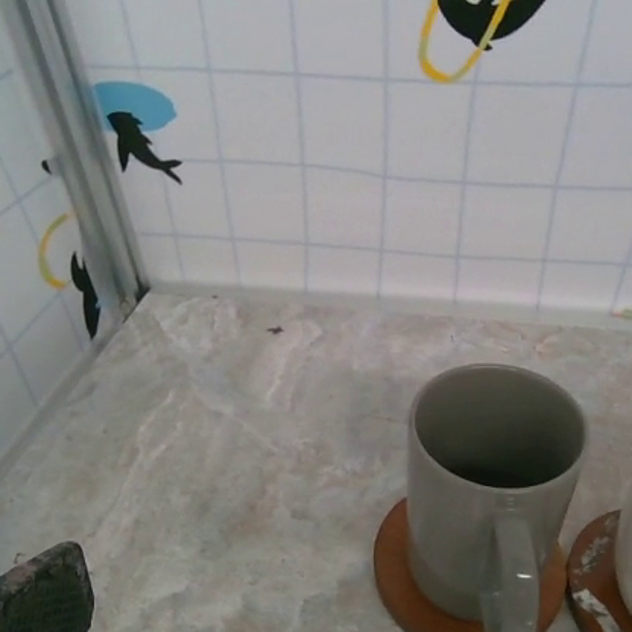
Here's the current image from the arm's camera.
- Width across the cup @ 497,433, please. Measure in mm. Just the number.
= 71
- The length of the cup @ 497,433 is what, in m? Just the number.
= 0.131
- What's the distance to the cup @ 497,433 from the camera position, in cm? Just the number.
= 31.6
